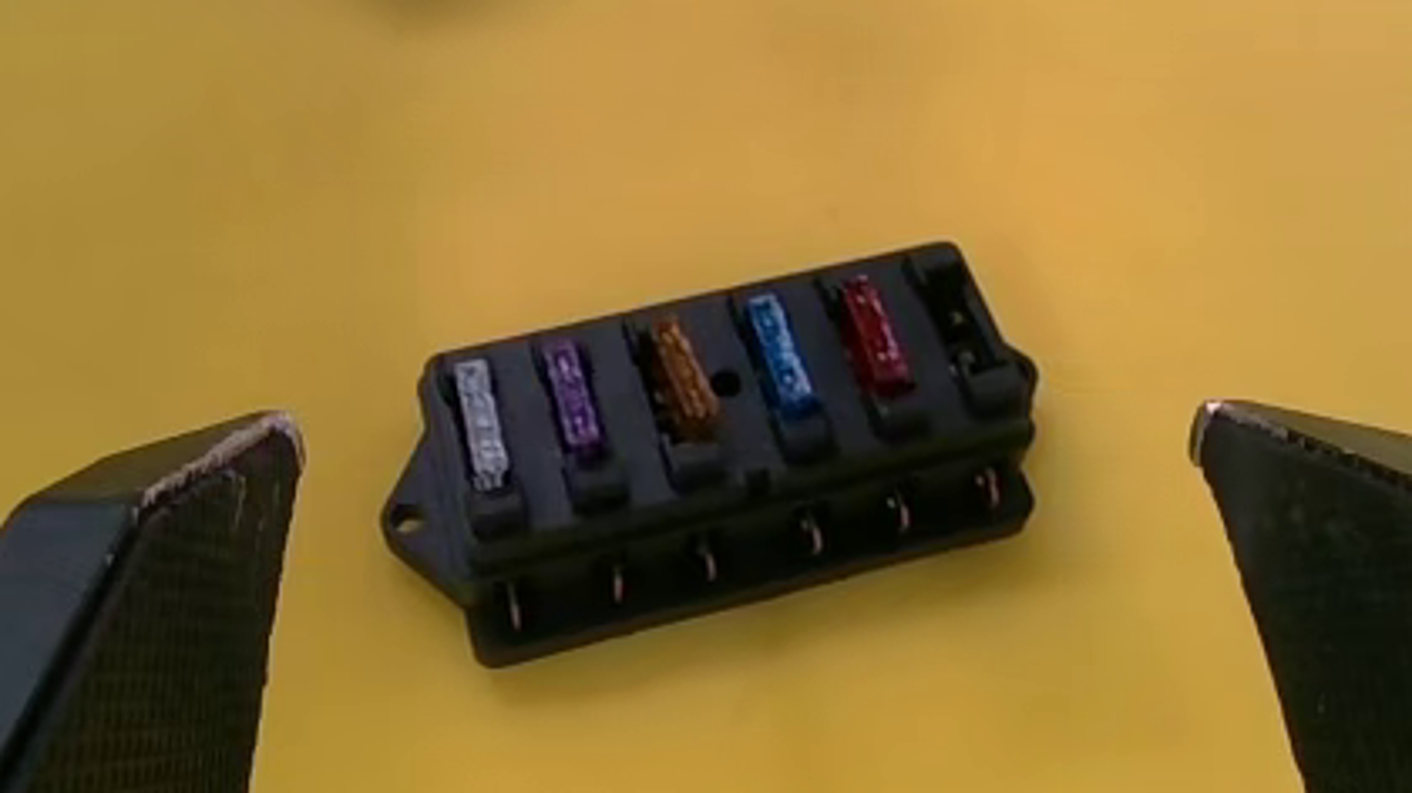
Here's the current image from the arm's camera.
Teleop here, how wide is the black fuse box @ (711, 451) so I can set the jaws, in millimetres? 47 millimetres.
